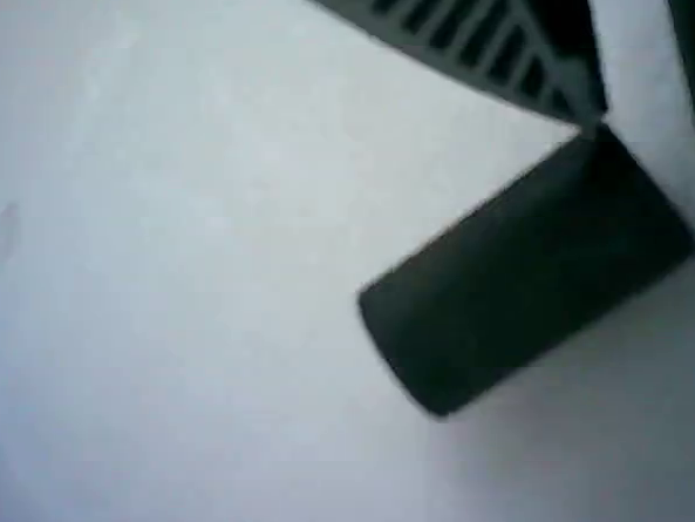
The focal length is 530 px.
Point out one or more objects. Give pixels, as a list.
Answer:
- black sleeve (529, 285)

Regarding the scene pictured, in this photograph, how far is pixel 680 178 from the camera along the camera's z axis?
136 mm

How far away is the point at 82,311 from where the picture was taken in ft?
0.523

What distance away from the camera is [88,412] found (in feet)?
0.559

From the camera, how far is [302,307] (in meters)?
0.158

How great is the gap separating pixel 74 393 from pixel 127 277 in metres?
0.044

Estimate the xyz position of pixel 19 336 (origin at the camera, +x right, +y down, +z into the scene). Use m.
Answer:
(-0.098, 0.022, 0.163)

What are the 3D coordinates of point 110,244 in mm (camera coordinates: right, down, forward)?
(-67, -5, 153)

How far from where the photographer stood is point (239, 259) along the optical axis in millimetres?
155

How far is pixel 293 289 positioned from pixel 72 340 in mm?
69

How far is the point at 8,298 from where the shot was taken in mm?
159

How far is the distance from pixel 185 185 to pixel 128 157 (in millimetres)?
16

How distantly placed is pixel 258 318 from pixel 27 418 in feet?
0.267

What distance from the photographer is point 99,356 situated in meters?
0.164

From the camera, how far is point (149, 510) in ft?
0.583
